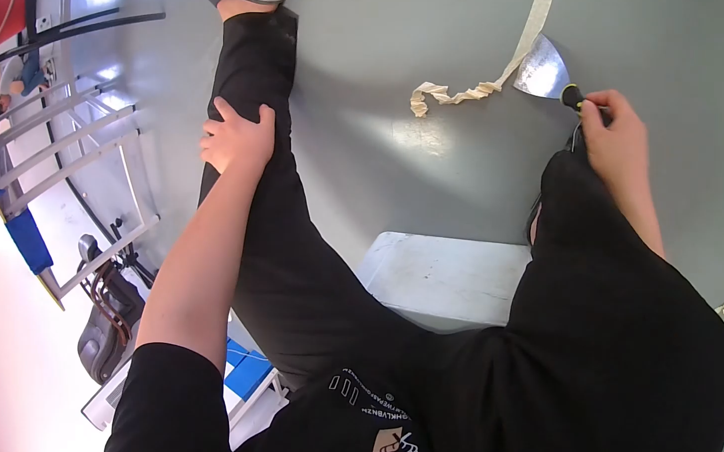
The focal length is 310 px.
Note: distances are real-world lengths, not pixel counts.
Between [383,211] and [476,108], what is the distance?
286 mm

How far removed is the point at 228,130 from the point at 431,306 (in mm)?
422

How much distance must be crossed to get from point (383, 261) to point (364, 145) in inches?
8.74

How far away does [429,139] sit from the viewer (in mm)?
506

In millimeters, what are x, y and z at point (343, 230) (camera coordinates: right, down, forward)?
(-43, 10, 713)

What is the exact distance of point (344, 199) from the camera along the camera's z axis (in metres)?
0.663

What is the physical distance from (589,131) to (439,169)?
0.290 meters

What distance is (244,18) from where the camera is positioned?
17.09 inches

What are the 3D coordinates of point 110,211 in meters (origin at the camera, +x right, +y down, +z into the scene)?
(-2.163, -0.070, 1.979)

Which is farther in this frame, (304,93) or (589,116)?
(304,93)

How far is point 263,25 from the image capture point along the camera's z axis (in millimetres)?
444

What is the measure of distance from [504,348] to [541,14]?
0.479 metres

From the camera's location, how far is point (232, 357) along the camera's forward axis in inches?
64.44

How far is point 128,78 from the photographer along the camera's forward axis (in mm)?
909

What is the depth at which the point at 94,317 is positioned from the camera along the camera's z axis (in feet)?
5.090

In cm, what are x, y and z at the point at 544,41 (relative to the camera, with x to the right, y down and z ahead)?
(25.7, -25.2, 31.5)

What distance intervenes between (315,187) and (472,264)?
37.4 cm

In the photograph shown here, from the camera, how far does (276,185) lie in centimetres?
46.8

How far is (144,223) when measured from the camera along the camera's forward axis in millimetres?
1207
